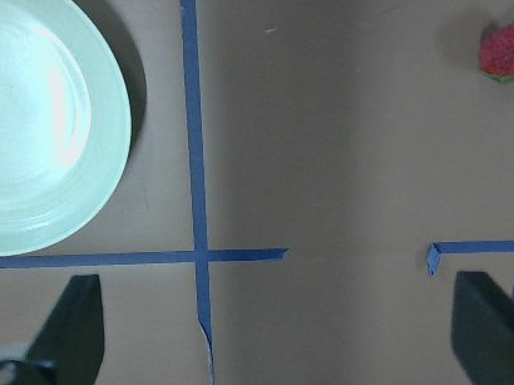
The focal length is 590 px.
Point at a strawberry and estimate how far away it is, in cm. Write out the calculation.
Location: (507, 52)
Opposite edges: (506, 26), (506, 82)
Apparent size = 82 − 26 = 56 px
Real size ≈ 3.3 cm
Depth = focal length × real size / apparent size = 590 × 3.3 / 56 = 34.8 cm
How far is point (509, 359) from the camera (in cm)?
11.4
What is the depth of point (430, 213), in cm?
41.8
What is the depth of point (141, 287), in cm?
43.9
